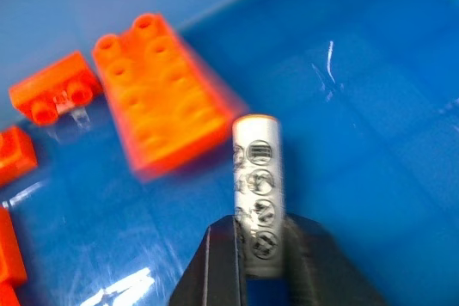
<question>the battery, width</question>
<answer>1.4 cm.</answer>
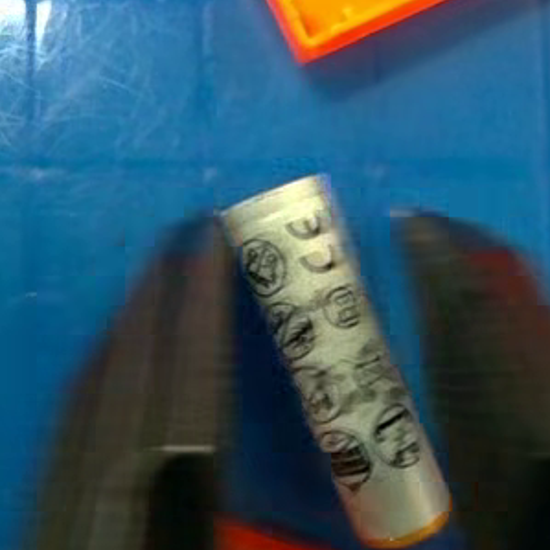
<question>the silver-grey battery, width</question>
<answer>1.4 cm.</answer>
